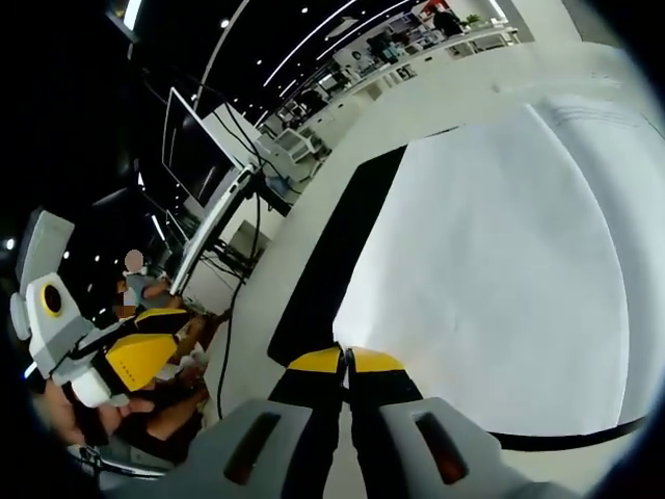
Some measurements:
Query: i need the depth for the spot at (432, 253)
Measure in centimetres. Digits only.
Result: 15.0
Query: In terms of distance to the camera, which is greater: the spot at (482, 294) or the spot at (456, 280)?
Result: spot at (456, 280)
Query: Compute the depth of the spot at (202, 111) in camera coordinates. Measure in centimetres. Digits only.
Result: 306.3
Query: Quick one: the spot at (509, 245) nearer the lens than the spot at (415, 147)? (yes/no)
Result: yes
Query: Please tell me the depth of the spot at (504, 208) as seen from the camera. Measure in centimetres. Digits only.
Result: 12.2
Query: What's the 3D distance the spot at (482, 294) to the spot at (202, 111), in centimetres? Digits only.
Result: 506.7
